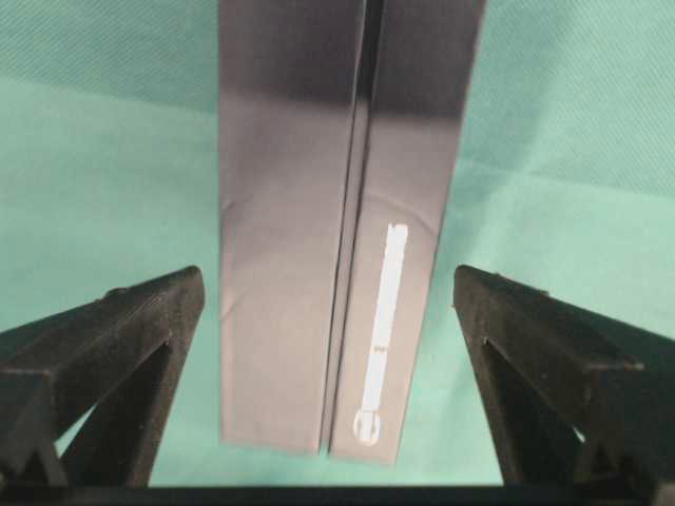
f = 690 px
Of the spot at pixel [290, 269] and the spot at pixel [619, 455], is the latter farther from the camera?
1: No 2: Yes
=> 1
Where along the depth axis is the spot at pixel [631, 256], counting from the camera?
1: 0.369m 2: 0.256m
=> 2
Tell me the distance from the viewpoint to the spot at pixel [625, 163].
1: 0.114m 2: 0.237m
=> 2
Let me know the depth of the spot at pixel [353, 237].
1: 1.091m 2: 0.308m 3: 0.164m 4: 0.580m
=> 3
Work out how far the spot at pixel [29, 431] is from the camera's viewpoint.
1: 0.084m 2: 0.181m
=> 1
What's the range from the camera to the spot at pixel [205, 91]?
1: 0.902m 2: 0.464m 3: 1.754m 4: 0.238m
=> 4
